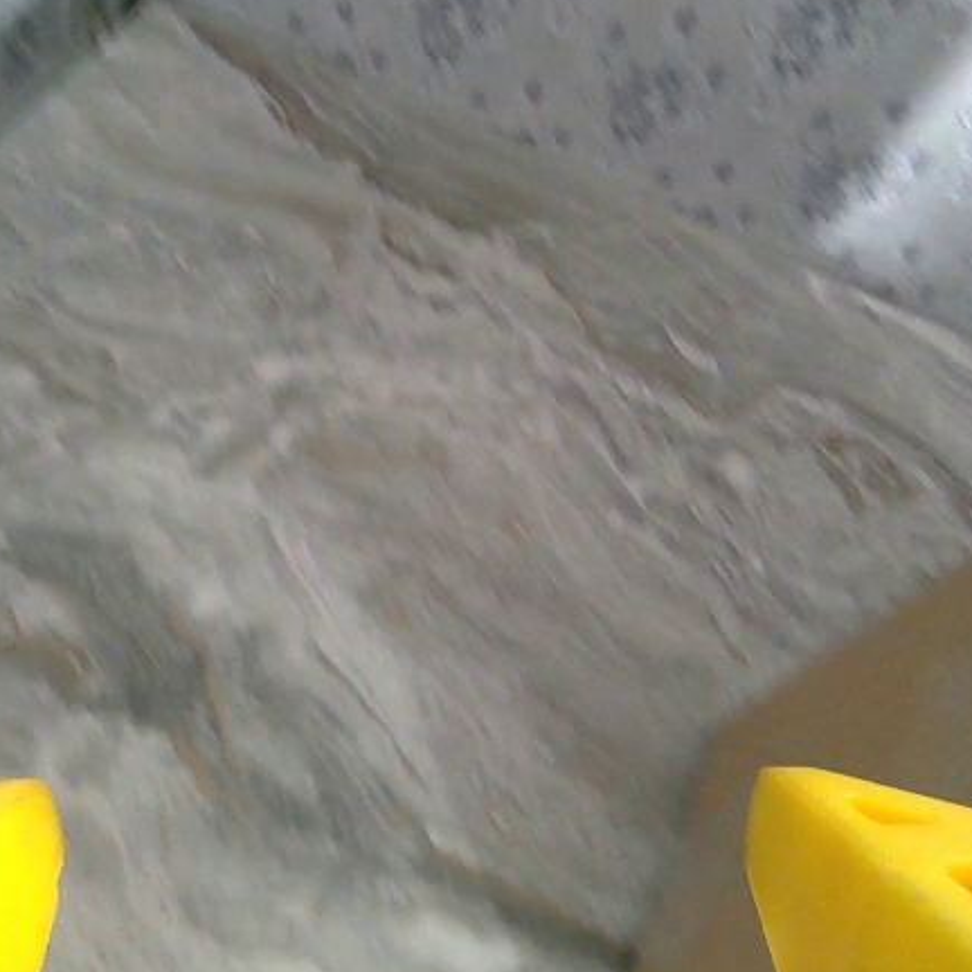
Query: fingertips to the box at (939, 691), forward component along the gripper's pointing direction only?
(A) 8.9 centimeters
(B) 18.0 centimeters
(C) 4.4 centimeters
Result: A
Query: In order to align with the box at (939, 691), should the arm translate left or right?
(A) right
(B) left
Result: A
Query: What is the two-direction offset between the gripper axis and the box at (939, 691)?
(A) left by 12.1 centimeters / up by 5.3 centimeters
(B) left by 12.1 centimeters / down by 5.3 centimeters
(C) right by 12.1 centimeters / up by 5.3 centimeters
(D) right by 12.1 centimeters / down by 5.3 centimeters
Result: D
